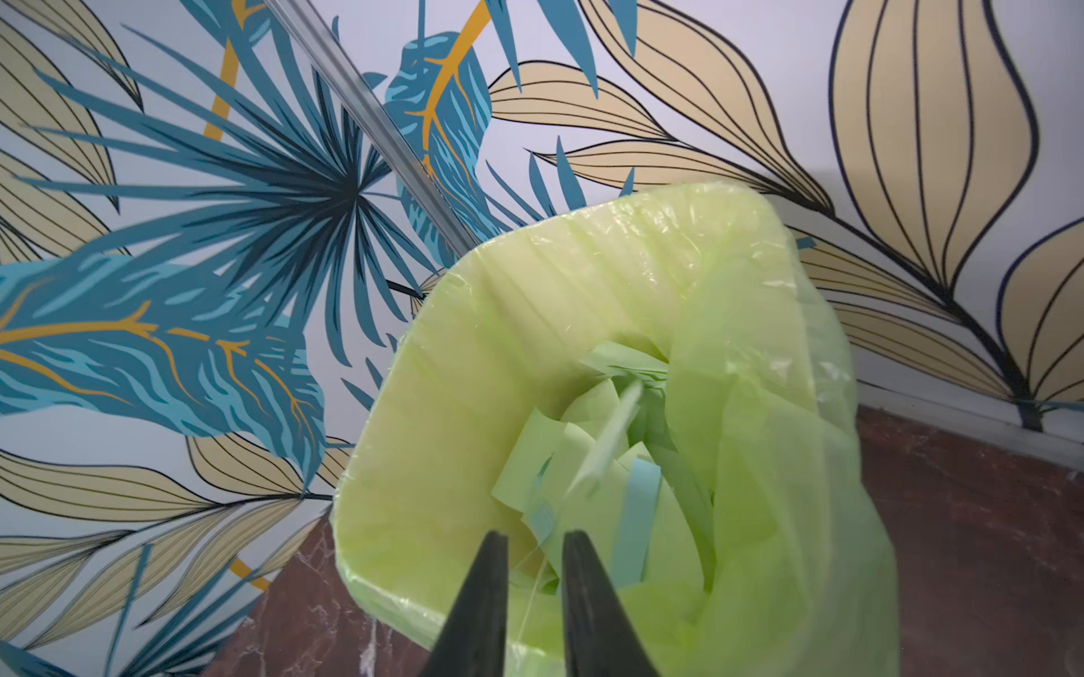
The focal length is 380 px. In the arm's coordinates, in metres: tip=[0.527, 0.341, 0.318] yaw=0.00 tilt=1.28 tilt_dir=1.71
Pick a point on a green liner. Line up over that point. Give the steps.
Green liner: pixel (779, 410)
Where the gripper would land: (535, 549)
Error right in the picture ≈ 0.070 m
Error up in the picture ≈ 0.034 m
Picture right, in the arm's axes = (cos(yaw), sin(yaw)) = (cos(0.00), sin(0.00)) = (1.000, 0.000)
Picture up, in the arm's axes = (-sin(yaw), cos(yaw)) = (0.000, 1.000)
Move = error right * picture right + error up * picture up = 0.070 * (1.000, 0.000) + 0.034 * (0.000, 1.000) = (0.070, 0.034) m
New position = tip + move = (0.527, 0.341) + (0.070, 0.034) = (0.597, 0.375) m
Distance to move = sqrt(0.070^2 + 0.034^2) = 0.078 m
Lined up to begin with (within 0.02 m)? 0.078 >= 0.02, so no
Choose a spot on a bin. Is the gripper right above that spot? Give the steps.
Bin: pixel (411, 445)
Where the gripper would land: (535, 549)
Error right in the picture ≈ -0.108 m
Error up in the picture ≈ 0.083 m
Picture right, in the arm's axes = (cos(yaw), sin(yaw)) = (cos(0.00), sin(0.00)) = (1.000, 0.000)
Picture up, in the arm's axes = (-sin(yaw), cos(yaw)) = (0.000, 1.000)
Move = error right * picture right + error up * picture up = -0.108 * (1.000, 0.000) + 0.083 * (0.000, 1.000) = (-0.108, 0.083) m
New position = tip + move = (0.527, 0.341) + (-0.108, 0.083) = (0.419, 0.424) m
Distance to move = sqrt((-0.108)^2 + 0.083^2) = 0.136 m
Lined up (within 0.02 m)? 0.136 >= 0.02, so no
